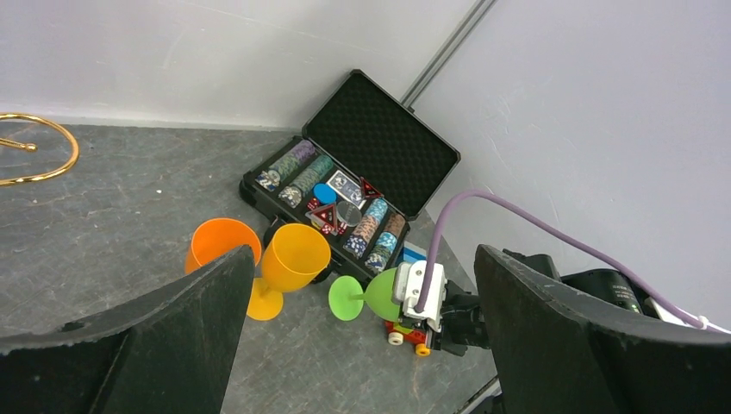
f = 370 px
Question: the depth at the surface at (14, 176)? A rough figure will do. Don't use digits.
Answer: fifty-two centimetres

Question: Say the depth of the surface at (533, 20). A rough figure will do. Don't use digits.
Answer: eighty-one centimetres

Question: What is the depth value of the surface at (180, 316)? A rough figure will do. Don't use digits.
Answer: nine centimetres

